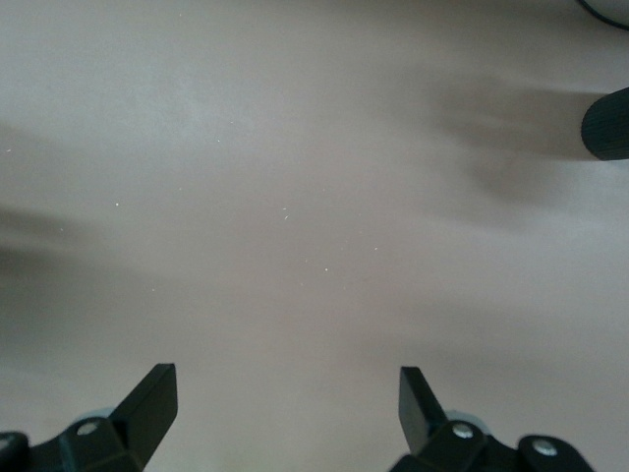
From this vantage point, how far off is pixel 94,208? From the viewpoint of this photo, pixel 94,208 is 60.7 cm away.
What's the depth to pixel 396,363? In camera coordinates, pixel 396,363 has a depth of 61.7 cm.
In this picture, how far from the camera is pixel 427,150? Pixel 427,150 is at a depth of 57.0 cm.
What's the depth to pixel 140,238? Pixel 140,238 appears at a camera distance of 61.0 cm.
